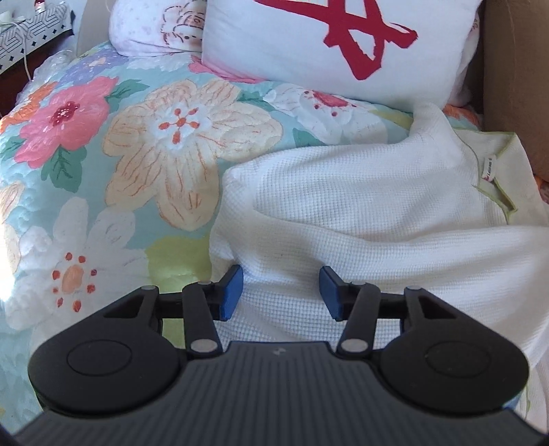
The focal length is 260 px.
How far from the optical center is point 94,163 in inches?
7.48

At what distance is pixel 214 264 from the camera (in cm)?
14.8

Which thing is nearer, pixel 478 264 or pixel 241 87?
pixel 478 264

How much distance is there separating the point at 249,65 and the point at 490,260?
309 mm

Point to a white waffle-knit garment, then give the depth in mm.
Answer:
(360,192), 175 mm

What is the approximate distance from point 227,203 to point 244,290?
0.173ft

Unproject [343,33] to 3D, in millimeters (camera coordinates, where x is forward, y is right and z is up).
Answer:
(212, 68, 185)

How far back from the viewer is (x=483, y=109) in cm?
30.2

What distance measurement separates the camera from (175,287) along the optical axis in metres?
0.15

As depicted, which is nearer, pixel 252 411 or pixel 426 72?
pixel 252 411

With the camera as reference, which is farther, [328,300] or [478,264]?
[478,264]

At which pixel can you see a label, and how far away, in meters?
(489, 166), 0.218 meters

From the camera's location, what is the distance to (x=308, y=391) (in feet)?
0.15

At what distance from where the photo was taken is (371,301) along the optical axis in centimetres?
8.5

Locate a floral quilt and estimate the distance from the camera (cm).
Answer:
(137, 154), 19.5 cm

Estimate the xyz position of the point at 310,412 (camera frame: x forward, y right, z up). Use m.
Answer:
(0.039, 0.006, -0.040)

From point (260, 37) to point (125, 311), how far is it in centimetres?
27.8

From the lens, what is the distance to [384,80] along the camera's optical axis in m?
0.24

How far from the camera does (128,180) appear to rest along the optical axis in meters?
0.19

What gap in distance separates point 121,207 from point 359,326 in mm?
185
